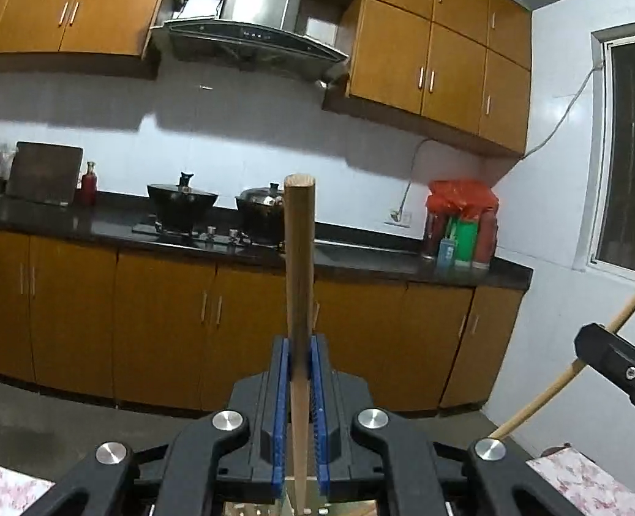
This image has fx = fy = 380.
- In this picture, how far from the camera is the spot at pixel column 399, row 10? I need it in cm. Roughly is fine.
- around 154 centimeters
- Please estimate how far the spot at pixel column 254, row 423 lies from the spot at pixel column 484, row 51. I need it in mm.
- around 2215 millimeters
